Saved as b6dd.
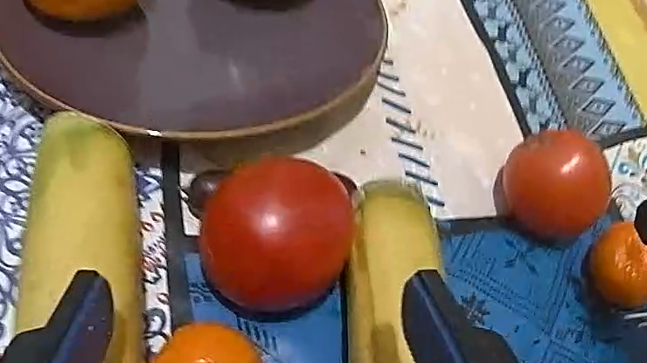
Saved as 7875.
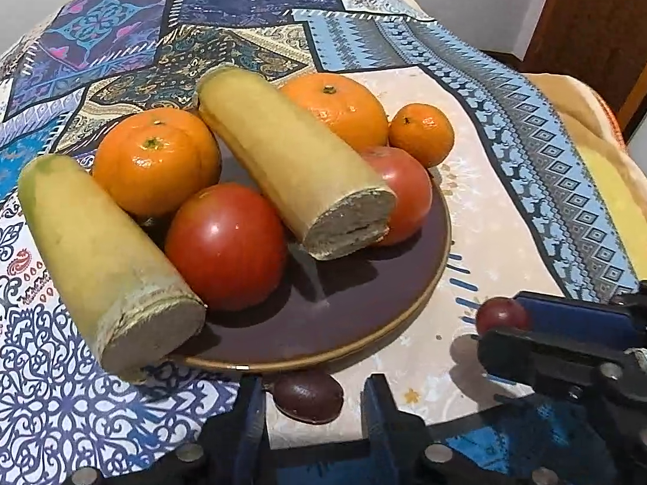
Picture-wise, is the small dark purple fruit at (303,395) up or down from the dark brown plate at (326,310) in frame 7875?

down

